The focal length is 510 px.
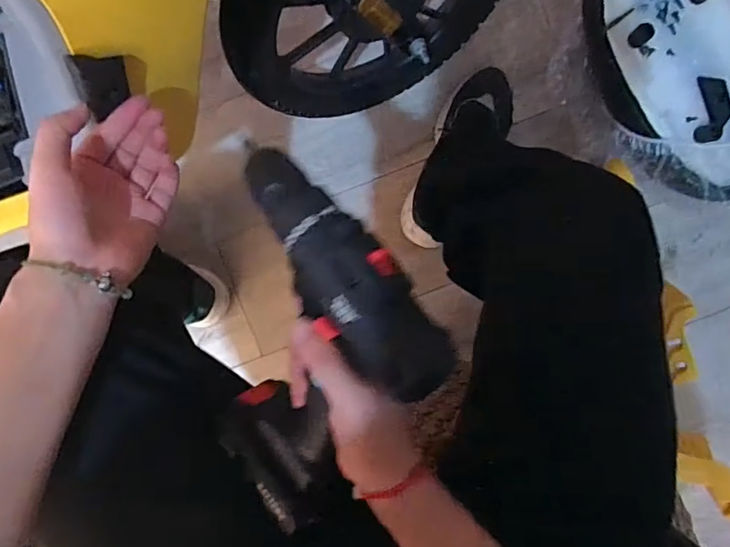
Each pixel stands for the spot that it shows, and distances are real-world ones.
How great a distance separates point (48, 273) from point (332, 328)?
6.89 inches

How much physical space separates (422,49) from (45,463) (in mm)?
513

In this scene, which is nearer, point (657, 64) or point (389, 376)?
point (389, 376)

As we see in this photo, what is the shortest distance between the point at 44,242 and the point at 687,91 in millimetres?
796

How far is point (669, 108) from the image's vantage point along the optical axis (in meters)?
0.697

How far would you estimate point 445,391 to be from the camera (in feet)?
1.732

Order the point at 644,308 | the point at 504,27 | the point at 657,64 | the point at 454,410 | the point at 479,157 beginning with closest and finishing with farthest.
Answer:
the point at 644,308 → the point at 454,410 → the point at 479,157 → the point at 657,64 → the point at 504,27

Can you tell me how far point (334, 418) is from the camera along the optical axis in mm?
309

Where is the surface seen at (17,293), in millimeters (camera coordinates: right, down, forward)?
(-207, 11, 302)

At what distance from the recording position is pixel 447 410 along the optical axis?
525 millimetres

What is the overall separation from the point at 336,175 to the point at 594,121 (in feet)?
1.307

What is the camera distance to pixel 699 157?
0.698m

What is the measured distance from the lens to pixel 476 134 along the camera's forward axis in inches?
26.07

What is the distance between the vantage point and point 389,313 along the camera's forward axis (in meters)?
0.288

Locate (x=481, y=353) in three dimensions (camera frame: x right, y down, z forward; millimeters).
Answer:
(119, 81, 527)

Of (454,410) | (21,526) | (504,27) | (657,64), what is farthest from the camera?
(504,27)

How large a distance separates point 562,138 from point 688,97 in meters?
0.169

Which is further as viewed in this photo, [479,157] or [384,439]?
[479,157]

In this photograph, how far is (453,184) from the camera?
2.047 ft

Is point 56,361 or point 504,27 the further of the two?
point 504,27

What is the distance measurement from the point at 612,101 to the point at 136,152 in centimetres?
63.8

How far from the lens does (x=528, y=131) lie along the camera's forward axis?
2.609 feet

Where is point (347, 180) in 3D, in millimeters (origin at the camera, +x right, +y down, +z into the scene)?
(-28, -149, 808)
